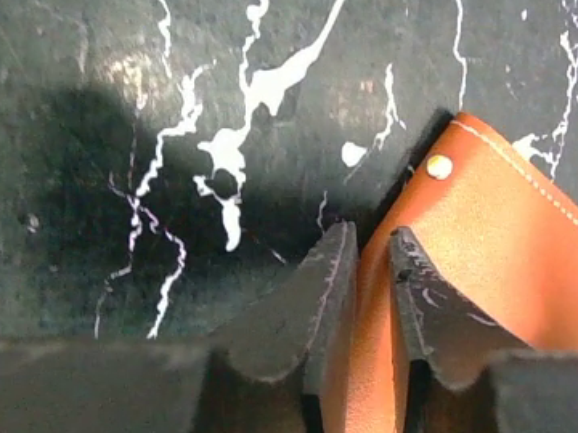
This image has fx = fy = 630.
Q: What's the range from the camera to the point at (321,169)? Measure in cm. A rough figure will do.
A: Somewhere near 15 cm.
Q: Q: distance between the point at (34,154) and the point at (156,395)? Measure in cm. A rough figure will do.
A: Straight line: 10 cm.
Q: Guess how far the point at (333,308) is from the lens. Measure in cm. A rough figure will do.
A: Somewhere near 10 cm.
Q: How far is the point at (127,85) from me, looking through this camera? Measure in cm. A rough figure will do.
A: About 12 cm.
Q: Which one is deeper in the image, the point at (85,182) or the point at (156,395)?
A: The point at (85,182), it's more distant.
